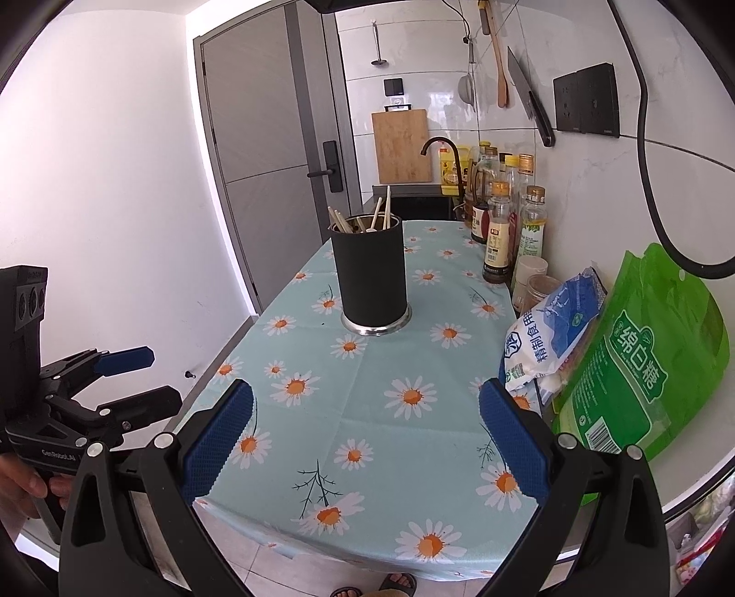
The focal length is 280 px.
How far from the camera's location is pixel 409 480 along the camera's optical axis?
0.240 m

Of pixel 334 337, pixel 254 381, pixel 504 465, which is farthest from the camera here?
pixel 334 337

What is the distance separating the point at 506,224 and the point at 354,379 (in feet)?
1.249

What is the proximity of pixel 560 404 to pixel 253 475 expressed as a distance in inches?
14.25

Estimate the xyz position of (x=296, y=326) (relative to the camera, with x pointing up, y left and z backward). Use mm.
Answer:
(-37, 118, -482)

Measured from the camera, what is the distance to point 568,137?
27.8cm

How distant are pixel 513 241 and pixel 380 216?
10.36 inches

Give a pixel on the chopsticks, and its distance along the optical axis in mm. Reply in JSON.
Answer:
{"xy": [388, 206], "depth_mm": 418}

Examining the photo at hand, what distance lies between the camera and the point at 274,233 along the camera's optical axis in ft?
5.357

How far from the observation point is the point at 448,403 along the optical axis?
0.313 meters

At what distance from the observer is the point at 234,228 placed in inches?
65.17

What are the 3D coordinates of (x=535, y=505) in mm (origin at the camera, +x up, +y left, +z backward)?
(-194, -166, -183)

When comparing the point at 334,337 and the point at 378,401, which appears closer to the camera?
the point at 378,401

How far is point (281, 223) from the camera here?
1584mm

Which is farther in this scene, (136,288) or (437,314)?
(136,288)

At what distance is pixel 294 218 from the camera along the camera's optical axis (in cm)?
155.0

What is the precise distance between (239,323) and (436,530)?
198.7 cm

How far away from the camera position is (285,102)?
1155 mm
